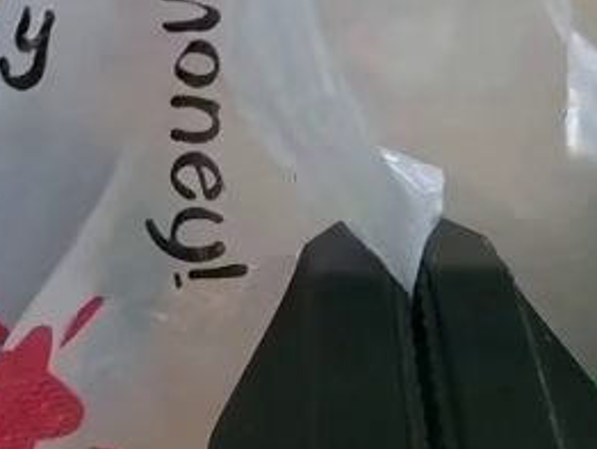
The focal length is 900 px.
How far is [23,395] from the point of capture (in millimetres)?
106

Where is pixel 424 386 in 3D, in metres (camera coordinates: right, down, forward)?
(0.010, 0.012, 0.069)

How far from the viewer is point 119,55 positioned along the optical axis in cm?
11.1

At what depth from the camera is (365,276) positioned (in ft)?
0.25

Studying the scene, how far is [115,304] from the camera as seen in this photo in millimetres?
107

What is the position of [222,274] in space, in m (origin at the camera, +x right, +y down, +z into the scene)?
(-0.009, 0.006, 0.105)

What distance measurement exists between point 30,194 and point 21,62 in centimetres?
1.8

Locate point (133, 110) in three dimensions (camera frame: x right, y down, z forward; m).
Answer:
(-0.020, -0.014, 0.111)

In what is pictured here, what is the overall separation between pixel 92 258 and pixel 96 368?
13mm

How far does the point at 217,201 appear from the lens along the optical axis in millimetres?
105

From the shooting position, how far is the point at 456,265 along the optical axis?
0.255ft

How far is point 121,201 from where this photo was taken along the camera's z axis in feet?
0.36

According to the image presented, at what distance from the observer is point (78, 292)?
0.11 meters

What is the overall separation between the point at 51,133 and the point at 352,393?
6.7 cm

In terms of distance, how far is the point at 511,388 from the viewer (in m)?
0.07

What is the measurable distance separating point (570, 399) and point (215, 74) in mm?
58
